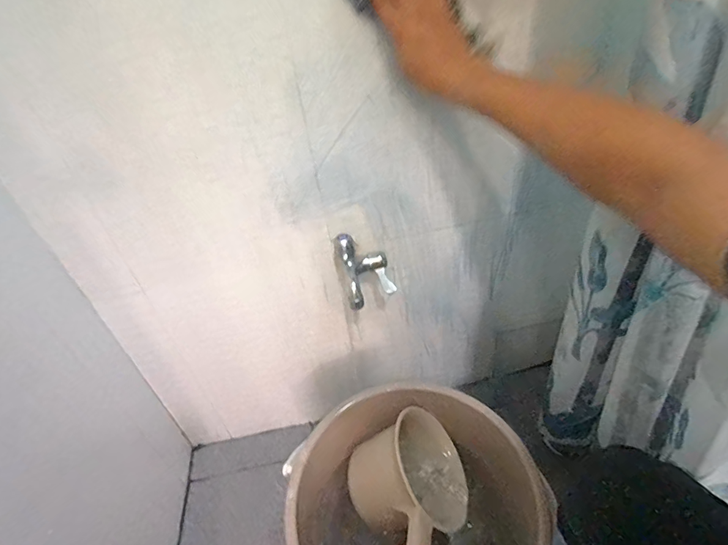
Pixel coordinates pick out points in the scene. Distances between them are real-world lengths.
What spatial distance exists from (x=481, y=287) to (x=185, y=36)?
583 mm

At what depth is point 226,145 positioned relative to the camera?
0.500 meters

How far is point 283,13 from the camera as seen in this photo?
1.411ft

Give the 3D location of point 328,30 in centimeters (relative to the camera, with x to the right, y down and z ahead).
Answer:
(-4.0, -27.3, 44.0)

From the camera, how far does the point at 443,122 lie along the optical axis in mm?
513

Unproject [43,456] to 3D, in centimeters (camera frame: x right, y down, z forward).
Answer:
(-40.1, 23.0, 49.0)

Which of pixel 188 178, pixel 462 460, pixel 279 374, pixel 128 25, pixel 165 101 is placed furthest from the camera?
pixel 279 374

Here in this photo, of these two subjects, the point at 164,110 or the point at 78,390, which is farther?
the point at 78,390

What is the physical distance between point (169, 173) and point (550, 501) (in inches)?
23.76

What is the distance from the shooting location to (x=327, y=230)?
59.2 centimetres

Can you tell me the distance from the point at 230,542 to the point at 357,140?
69.5 cm

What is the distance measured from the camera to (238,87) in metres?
0.466

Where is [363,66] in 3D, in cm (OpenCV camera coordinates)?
(0.0, -24.3, 46.1)

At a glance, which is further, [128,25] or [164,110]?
[164,110]

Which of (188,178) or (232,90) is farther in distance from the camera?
(188,178)

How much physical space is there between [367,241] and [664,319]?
0.384 metres

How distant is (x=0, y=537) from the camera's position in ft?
1.363

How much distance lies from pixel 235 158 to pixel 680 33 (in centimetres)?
46.2

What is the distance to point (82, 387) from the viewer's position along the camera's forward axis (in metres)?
0.569

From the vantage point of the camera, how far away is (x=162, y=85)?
0.449 m

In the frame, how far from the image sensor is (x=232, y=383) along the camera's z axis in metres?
0.749

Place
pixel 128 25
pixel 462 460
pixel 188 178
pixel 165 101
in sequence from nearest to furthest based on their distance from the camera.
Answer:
pixel 128 25, pixel 165 101, pixel 188 178, pixel 462 460

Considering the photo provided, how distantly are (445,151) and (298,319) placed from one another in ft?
1.193
